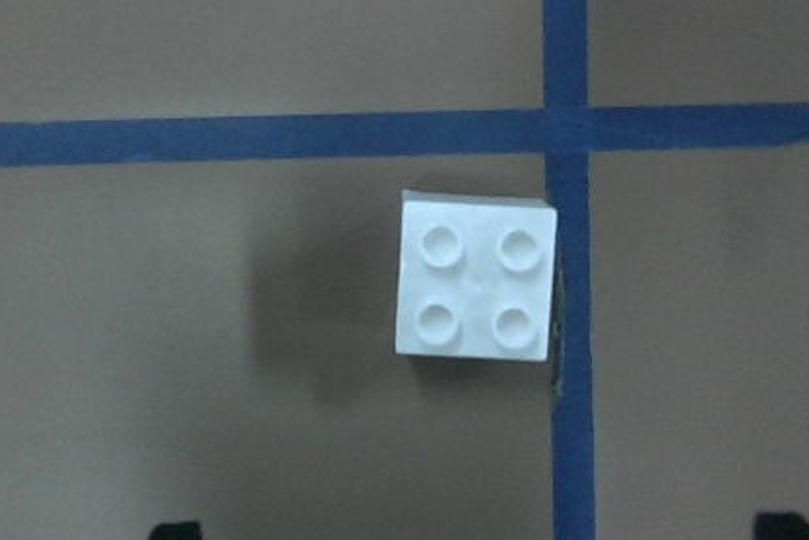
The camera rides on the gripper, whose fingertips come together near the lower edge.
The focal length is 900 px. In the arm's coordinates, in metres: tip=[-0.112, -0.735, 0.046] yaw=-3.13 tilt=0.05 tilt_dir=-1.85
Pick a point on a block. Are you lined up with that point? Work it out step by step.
Block: at (476, 251)
Spot straight below the gripper: (453, 449)
Error right in the picture ~ 0.004 m
Error up in the picture ~ 0.049 m
Picture right, in the arm's axes = (cos(yaw), sin(yaw)) = (cos(-3.13), sin(-3.13)) = (-1.000, -0.012)
Picture up, in the arm's axes = (-sin(yaw), cos(yaw)) = (0.012, -1.000)
Move = error right * picture right + error up * picture up = 0.004 * (-1.000, -0.012) + 0.049 * (0.012, -1.000) = (-0.003, -0.049) m
New position = tip + move = (-0.112, -0.735) + (-0.003, -0.049) = (-0.115, -0.784) m
Distance to move = sqrt((-0.003)**2 + (-0.049)**2) = 0.049 m
Lined up (within 0.02 m)? 0.049 >= 0.02, so no
